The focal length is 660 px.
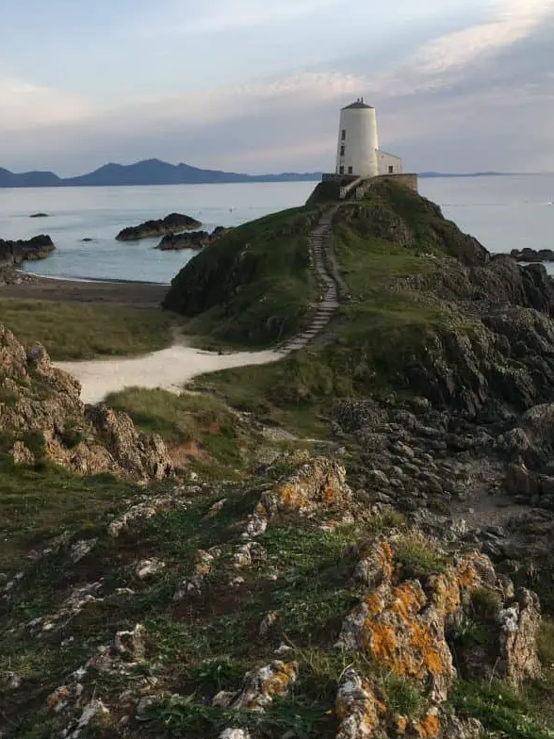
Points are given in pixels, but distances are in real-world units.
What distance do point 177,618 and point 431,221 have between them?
72698mm

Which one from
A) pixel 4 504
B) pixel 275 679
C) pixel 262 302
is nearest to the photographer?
pixel 275 679

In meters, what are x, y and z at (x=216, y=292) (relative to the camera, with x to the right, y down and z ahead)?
(-6.09, -7.70, 65.81)

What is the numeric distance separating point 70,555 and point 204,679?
6.66 metres

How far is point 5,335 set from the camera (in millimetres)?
28477

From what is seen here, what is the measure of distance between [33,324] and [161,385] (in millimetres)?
17318

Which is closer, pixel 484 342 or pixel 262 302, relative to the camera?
pixel 484 342

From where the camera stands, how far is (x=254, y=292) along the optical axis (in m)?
58.0

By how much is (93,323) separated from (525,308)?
116ft

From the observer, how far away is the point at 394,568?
33.2 feet

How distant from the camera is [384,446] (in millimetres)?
34290

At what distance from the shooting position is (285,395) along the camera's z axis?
39744mm

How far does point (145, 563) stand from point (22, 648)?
265cm

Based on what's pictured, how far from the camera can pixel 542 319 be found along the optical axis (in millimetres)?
52622

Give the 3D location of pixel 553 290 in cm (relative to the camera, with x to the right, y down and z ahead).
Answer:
(2902, -834, 7084)

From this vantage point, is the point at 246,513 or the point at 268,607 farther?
the point at 246,513

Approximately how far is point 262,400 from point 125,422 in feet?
40.1

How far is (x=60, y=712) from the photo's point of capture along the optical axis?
775 centimetres

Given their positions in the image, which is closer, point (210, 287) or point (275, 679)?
point (275, 679)

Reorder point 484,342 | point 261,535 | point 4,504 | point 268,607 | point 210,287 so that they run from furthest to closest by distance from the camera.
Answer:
point 210,287
point 484,342
point 4,504
point 261,535
point 268,607

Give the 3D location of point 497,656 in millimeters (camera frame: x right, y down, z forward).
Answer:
(3053, 3966, 9552)

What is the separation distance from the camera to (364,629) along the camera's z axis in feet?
27.8

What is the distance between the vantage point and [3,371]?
26598mm
